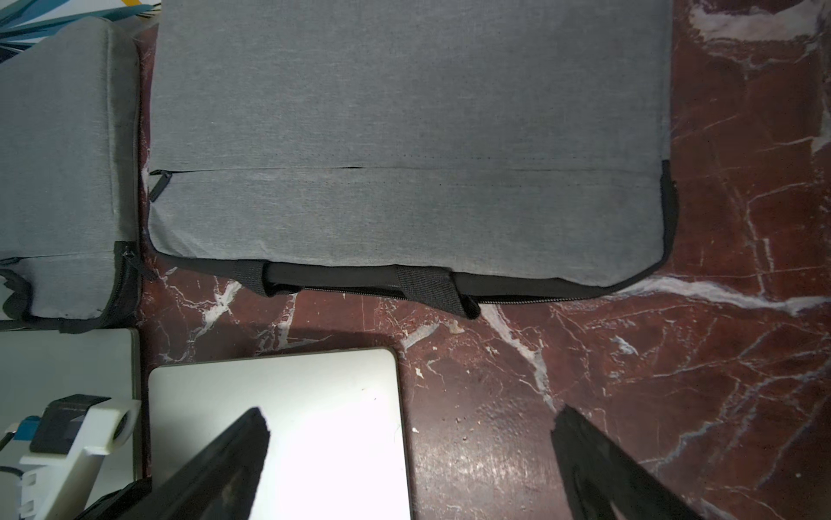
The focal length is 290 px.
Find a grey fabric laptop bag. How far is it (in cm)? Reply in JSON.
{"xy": [428, 152], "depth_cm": 19.2}
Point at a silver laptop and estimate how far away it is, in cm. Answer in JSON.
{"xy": [327, 399], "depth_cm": 23.2}
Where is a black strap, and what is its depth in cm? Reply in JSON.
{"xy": [425, 284], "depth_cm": 18.2}
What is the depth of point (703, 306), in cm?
17.3
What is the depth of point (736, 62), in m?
0.173
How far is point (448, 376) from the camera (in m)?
0.216
